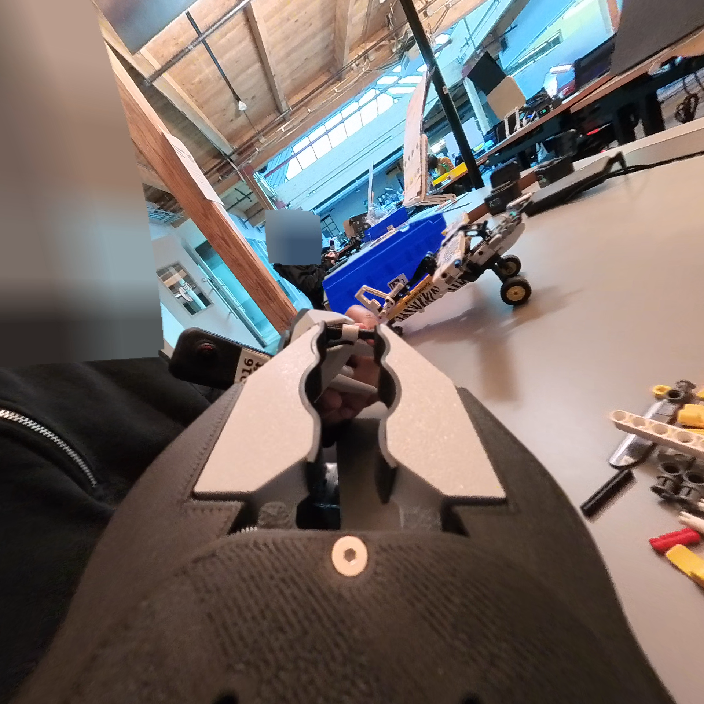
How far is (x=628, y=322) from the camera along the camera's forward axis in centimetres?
22.5

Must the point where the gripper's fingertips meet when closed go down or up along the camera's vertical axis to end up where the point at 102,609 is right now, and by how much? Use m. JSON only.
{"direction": "down", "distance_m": 0.055}

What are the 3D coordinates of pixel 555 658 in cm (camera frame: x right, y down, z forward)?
(2.7, 4.1, 4.0)

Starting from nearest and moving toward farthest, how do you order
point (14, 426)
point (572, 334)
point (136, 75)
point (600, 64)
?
point (14, 426)
point (572, 334)
point (600, 64)
point (136, 75)

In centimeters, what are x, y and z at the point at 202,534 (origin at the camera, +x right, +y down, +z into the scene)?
(-2.8, 3.5, 5.6)

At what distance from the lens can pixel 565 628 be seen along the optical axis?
0.139 ft

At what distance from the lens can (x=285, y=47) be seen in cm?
413.3

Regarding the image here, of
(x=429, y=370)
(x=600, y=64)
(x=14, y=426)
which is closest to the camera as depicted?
(x=429, y=370)

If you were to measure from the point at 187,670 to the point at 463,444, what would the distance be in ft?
0.209

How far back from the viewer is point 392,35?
4.904 metres

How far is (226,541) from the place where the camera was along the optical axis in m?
0.052

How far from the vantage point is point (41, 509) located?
182 mm

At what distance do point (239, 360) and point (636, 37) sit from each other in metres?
0.581

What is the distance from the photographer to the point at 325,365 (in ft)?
0.509

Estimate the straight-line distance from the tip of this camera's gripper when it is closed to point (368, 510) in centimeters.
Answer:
14.5

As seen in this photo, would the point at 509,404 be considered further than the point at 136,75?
No

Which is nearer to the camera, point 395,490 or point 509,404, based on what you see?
point 395,490

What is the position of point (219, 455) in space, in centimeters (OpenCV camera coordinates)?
(-3.2, 2.5, 7.1)

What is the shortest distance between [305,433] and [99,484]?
247mm

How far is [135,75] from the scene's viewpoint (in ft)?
9.699

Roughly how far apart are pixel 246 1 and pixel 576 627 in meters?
4.276

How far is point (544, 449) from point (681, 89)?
447.5cm

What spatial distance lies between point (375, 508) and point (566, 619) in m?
0.187

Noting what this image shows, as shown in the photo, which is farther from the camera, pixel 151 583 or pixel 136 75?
pixel 136 75

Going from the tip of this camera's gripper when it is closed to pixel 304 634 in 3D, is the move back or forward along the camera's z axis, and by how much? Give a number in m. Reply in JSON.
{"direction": "back", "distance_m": 0.111}

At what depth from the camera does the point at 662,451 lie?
0.142 m

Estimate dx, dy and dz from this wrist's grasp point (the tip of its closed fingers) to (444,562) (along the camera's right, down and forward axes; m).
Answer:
(0.015, 0.049, -0.104)
